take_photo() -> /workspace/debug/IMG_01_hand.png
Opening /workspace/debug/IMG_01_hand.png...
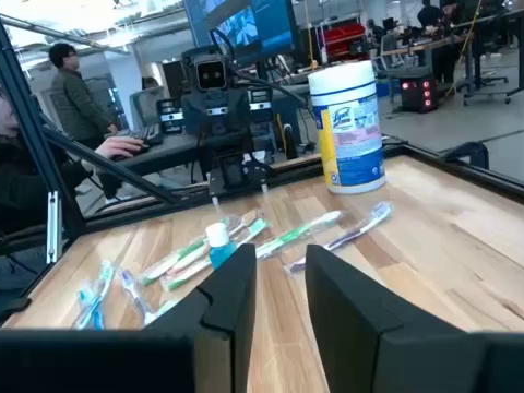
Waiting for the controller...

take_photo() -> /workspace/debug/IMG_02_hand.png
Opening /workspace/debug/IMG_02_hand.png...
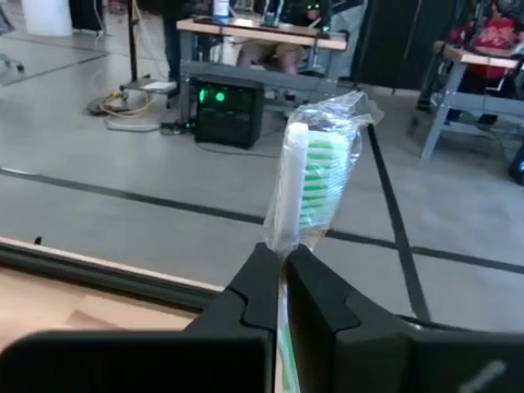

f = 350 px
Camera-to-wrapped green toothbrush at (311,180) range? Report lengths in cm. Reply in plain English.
The picture puts the wrapped green toothbrush at (311,180) at a depth of 8.9cm.
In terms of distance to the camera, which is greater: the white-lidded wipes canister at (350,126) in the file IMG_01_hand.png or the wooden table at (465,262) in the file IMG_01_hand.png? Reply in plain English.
Of the white-lidded wipes canister at (350,126) in the file IMG_01_hand.png and the wooden table at (465,262) in the file IMG_01_hand.png, the one sitting further away is the white-lidded wipes canister.
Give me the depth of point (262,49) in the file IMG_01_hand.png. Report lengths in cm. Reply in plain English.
The camera is separated from point (262,49) in the file IMG_01_hand.png by 113.2cm.
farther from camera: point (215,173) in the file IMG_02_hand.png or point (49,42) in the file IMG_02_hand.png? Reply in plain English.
Of point (215,173) in the file IMG_02_hand.png and point (49,42) in the file IMG_02_hand.png, the camera is farther from point (49,42) in the file IMG_02_hand.png.
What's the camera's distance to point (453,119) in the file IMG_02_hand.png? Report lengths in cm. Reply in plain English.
Point (453,119) in the file IMG_02_hand.png is at a depth of 330.9cm.
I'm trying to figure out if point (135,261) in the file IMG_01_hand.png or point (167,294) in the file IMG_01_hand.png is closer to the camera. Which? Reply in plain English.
Point (135,261) in the file IMG_01_hand.png and point (167,294) in the file IMG_01_hand.png differ in depth, and the closer of them is point (167,294) in the file IMG_01_hand.png.
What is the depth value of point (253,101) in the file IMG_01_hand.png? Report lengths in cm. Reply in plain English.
Along the camera's viewing axis, point (253,101) in the file IMG_01_hand.png is 56.7cm out.
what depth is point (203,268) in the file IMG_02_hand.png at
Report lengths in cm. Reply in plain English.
As far as I can tell, point (203,268) in the file IMG_02_hand.png is 166.0cm from the camera.
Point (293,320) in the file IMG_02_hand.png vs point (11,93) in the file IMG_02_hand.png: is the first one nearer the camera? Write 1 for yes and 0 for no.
1
